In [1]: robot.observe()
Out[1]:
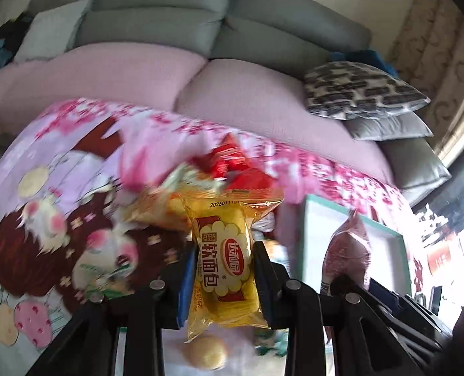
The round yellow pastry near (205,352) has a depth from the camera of 15 cm.
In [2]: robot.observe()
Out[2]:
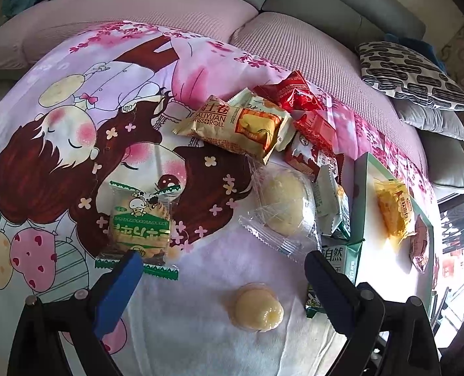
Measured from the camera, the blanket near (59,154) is 15 cm away.
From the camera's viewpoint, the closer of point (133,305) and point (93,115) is point (133,305).
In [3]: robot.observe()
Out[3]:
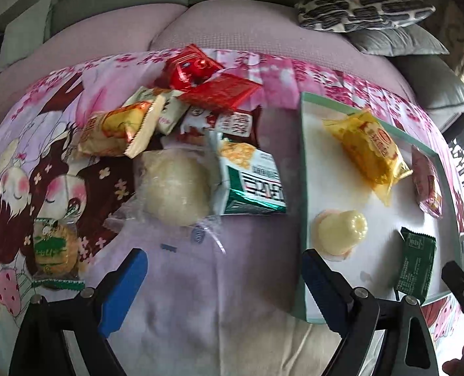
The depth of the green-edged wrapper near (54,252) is 11 cm.
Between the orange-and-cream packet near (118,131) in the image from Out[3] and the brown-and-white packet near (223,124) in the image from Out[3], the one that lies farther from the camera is the brown-and-white packet.
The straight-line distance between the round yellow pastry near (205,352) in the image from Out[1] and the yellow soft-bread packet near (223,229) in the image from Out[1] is 14 cm.
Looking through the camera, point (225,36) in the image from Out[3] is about 32 cm away.
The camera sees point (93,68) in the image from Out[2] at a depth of 19 cm.
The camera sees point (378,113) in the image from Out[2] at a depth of 39 cm.
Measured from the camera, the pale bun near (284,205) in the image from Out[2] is 15 cm away.
